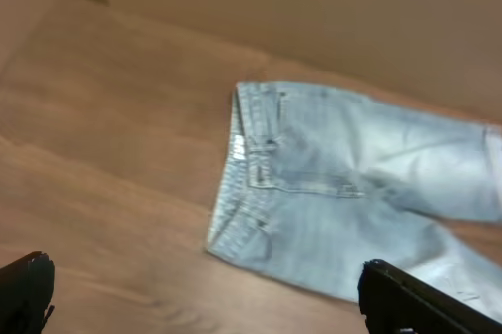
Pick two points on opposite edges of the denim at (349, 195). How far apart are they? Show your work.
True size ~ 49.6 cm
Edge pixels: (224, 172), (495, 222)
Apparent size = sqrt((495 - 224)**2 + (222 - 172)**2) = 276 px
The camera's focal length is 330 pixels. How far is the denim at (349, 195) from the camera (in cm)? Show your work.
Distance = focal length * true size / apparent size = 330 * 49.6 / 276 = 59.3 cm
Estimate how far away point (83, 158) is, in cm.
58.9
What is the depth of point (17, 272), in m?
0.078
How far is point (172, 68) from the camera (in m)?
0.680
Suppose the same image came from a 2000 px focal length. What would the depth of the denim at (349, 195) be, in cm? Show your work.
Distance = focal length * true size / apparent size = 2000 * 49.6 / 276 = 359.4 cm
